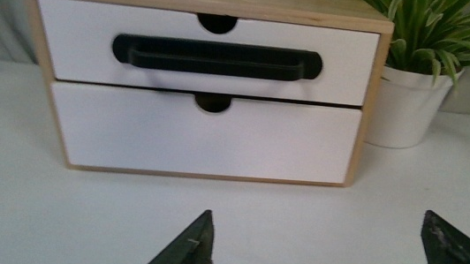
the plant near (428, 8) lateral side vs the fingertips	right
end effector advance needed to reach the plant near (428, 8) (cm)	37.9
